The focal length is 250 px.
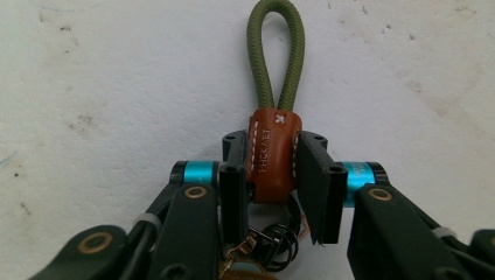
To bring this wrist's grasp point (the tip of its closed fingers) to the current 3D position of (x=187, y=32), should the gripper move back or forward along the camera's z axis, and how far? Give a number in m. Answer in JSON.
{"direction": "forward", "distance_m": 0.021}

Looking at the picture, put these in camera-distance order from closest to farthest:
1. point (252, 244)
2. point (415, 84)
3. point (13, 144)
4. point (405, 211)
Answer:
point (405, 211), point (252, 244), point (13, 144), point (415, 84)

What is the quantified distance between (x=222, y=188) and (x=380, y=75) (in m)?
0.110

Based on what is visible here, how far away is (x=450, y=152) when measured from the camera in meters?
0.122

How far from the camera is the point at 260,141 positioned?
3.66 inches

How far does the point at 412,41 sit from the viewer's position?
0.141 m

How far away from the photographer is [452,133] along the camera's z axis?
0.410ft

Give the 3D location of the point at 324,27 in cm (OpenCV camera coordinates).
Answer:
(4.2, -6.3, 14.0)

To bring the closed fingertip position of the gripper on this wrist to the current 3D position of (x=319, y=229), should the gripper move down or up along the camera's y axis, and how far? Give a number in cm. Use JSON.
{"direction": "down", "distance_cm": 1.9}

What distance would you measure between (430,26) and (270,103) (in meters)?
0.118

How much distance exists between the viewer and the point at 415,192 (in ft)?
0.378

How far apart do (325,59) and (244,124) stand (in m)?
0.057

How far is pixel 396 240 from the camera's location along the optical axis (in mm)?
53

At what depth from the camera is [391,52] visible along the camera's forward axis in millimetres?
138

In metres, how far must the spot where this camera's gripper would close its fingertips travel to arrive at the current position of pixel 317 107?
0.036

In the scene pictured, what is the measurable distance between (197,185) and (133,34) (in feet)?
0.334

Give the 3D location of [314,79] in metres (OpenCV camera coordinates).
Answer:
(0.034, -0.032, 0.130)

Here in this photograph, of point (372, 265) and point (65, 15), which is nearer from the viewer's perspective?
point (372, 265)

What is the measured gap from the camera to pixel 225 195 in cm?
7.2

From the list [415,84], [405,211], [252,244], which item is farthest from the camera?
[415,84]

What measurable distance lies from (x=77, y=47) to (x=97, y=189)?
0.075 metres

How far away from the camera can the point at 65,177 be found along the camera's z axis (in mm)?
109

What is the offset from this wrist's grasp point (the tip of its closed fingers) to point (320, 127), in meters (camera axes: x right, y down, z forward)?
(0.026, -0.013, 0.009)

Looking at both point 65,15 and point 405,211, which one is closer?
point 405,211

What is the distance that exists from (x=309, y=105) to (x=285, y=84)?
1.03 inches

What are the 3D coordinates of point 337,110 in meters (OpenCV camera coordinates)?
(0.044, -0.015, 0.125)
